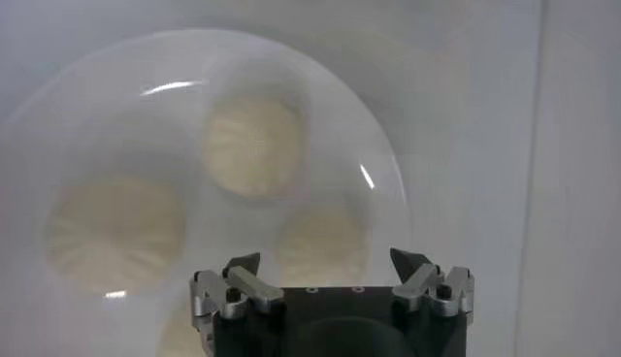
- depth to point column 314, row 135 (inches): 10.9
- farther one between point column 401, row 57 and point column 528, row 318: point column 528, row 318
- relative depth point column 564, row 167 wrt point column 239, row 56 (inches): 6.3
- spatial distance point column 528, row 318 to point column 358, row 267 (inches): 9.9
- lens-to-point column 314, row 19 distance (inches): 11.6
